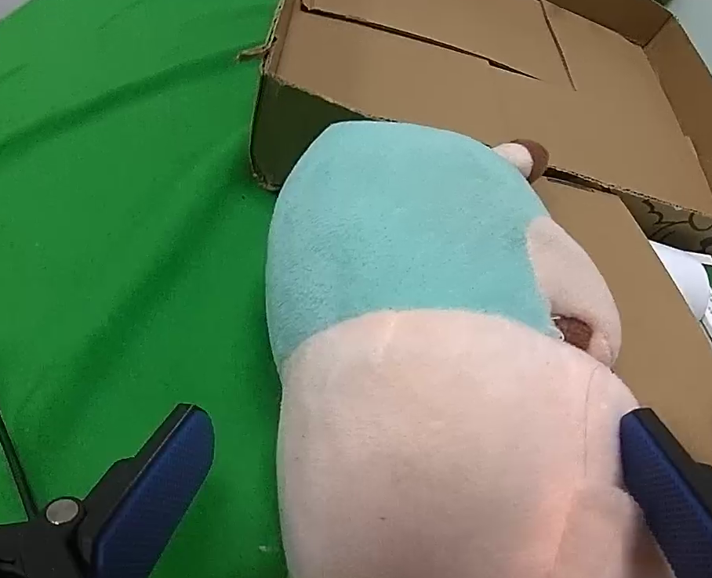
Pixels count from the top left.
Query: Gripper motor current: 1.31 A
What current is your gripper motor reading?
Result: My gripper motor current reads 1.31 A.
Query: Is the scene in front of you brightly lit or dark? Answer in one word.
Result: Bright
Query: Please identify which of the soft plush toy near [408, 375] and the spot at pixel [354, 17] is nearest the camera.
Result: the soft plush toy near [408, 375]
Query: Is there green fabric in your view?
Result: Yes, a green cloth covers the surface on the left side.
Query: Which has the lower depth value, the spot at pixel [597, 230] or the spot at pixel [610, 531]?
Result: the spot at pixel [610, 531]
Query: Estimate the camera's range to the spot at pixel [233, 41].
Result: 36.8 centimeters
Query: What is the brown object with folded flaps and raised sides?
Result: It is an open cardboard box.
